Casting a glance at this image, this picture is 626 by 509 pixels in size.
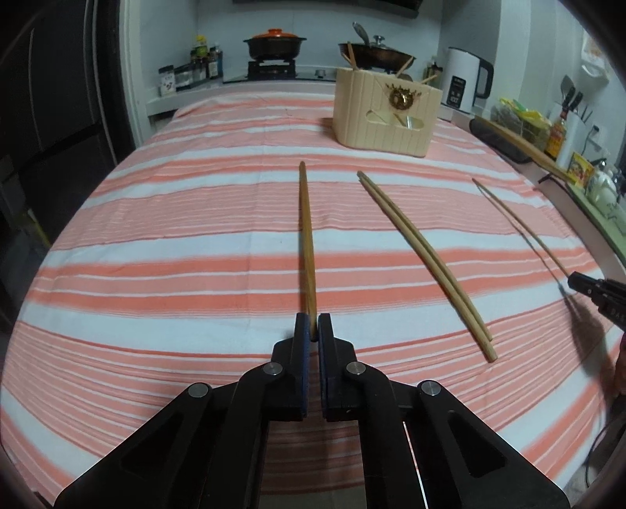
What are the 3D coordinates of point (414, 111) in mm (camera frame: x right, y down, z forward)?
(158, -225, 295)

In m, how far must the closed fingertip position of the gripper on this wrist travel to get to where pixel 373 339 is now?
0.043

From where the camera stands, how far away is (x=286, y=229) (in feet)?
0.676

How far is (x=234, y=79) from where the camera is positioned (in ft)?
2.255

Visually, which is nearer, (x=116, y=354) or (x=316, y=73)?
(x=116, y=354)

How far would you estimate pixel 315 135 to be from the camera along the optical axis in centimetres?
37.0

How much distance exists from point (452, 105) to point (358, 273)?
83.1 centimetres

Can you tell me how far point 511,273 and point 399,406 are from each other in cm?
22.0

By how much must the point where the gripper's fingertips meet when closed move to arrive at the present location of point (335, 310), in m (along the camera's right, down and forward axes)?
(0.016, -0.001, 0.025)

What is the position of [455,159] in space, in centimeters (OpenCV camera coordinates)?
(27.2, -18.7, 36.9)

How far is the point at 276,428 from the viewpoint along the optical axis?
0.334ft

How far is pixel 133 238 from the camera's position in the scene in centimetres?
18.9

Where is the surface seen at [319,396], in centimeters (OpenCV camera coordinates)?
(0.5, 7.3, 11.5)

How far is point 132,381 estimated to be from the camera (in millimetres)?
106

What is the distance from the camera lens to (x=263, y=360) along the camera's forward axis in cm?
12.9

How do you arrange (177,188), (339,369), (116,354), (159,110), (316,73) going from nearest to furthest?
(339,369) < (116,354) < (177,188) < (159,110) < (316,73)

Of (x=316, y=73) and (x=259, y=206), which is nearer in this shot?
(x=259, y=206)

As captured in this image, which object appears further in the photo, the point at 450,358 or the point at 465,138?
the point at 465,138

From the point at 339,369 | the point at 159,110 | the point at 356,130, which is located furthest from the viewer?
the point at 159,110

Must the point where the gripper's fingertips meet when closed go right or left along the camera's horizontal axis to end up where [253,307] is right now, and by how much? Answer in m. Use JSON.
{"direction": "left", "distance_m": 0.037}

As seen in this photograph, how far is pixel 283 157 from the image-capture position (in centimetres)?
30.3

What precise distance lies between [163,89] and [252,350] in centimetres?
87.9

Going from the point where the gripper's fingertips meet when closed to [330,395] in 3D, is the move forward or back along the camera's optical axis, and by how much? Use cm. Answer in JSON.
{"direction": "back", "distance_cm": 6.3}

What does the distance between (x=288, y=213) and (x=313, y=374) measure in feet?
0.483

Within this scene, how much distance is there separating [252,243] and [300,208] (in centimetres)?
6.2

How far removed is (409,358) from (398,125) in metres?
0.332

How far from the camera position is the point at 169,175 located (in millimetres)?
268
